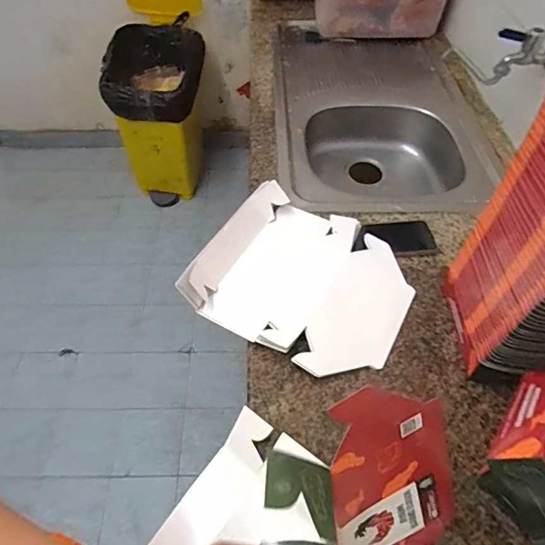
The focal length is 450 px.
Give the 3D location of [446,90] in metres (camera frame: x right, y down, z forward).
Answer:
(0.453, -0.476, 1.147)

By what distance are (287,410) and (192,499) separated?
0.165m

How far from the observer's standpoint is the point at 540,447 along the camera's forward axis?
0.476 meters

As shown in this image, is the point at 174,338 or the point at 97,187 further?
the point at 97,187

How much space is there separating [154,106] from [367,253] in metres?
1.136

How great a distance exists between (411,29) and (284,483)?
1.334 meters

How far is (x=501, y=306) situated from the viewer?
0.597 metres

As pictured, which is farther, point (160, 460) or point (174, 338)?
point (174, 338)

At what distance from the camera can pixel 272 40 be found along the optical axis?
4.206ft

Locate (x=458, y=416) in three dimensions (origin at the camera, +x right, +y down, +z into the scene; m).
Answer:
(0.261, 0.200, 0.662)

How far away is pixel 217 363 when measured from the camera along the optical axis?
5.138 feet

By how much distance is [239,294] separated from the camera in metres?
0.758

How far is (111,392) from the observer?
1499mm

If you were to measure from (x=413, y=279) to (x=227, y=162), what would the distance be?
1.511m

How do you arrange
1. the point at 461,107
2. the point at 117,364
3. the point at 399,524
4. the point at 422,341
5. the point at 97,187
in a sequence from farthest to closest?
the point at 97,187
the point at 117,364
the point at 461,107
the point at 422,341
the point at 399,524

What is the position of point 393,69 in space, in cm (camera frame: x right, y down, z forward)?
(33.1, -55.9, 119.9)

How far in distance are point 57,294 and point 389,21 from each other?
4.924ft

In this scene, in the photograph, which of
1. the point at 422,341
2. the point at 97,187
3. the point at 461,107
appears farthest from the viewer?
the point at 97,187

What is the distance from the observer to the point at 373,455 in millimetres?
434

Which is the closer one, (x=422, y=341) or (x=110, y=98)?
(x=422, y=341)

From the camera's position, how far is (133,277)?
68.80 inches

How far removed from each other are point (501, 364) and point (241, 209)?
0.482 metres

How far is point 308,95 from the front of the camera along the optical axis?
3.740 feet
